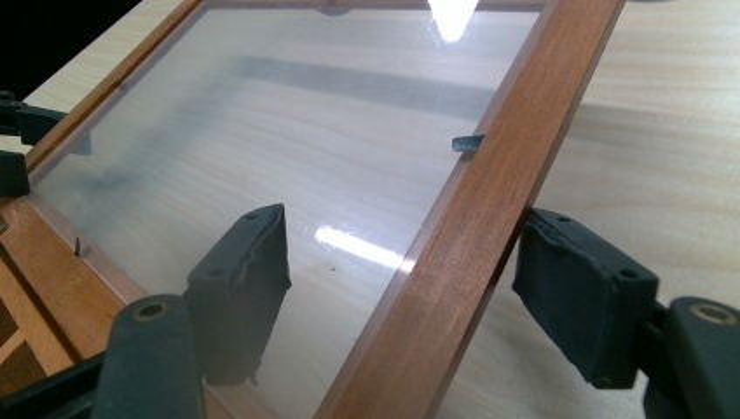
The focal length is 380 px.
- camera to the spot at (393, 393) distance pls
Measure in centimetres. Answer in a sentence.
- The estimated depth of the spot at (393, 393) from the camera is 7.0 cm.
- Work out how far the spot at (39, 271) is from the camera's viewpoint. Measure in centimetres. Answer in a sentence.
- The distance between the lens and the spot at (39, 271) is 14.2 cm.
- what depth is the spot at (658, 217) at
Measure in centimetres. Answer in a sentence.
- The z-distance from the camera to the spot at (658, 217) is 13.1 cm.
